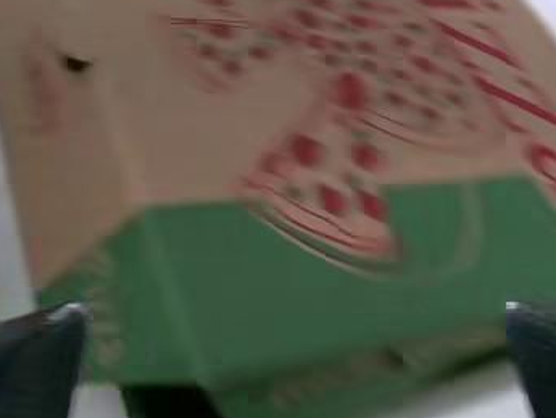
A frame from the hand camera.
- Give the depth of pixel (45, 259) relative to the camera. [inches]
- 7.4 inches.
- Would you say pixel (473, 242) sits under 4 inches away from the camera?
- No.
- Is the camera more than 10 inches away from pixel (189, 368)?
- No.
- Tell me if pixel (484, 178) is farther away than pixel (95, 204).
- Yes.
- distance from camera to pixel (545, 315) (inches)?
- 3.7 inches.
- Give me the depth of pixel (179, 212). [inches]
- 6.4 inches.
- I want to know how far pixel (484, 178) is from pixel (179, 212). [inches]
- 4.6 inches.
